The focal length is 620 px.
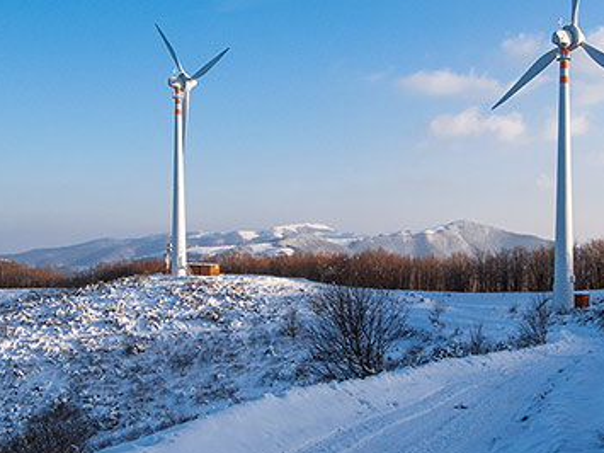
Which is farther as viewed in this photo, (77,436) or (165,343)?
(165,343)

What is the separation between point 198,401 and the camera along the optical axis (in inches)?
1048

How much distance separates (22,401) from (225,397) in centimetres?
821

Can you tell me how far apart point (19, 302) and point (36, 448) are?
3032 cm

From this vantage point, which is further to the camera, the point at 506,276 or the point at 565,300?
the point at 506,276

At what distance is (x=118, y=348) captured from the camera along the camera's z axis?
33729 millimetres

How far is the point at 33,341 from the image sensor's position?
33.2 meters

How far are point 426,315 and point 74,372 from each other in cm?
1947

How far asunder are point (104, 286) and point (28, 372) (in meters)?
17.0

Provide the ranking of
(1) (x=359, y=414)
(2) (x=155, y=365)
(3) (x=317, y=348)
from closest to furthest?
(1) (x=359, y=414) < (3) (x=317, y=348) < (2) (x=155, y=365)

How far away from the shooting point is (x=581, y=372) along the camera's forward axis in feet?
48.7

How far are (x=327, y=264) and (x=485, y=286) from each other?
1731 cm

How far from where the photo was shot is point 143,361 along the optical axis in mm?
32299

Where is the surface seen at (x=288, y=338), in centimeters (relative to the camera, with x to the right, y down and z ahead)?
(-65, 625, 3445)

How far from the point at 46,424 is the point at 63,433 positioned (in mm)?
2501

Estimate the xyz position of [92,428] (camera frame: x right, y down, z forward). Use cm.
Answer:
(-746, 733, 2298)

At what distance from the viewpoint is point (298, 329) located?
3463 cm

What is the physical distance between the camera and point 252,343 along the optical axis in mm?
34264

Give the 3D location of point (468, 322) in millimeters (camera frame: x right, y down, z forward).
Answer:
(9645, 5568, 34601)

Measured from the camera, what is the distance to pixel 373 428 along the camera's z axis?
10353mm

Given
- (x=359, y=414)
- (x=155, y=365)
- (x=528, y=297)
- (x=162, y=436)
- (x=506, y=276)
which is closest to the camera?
(x=162, y=436)

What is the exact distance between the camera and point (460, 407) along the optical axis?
11.8 m

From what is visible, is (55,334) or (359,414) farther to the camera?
(55,334)
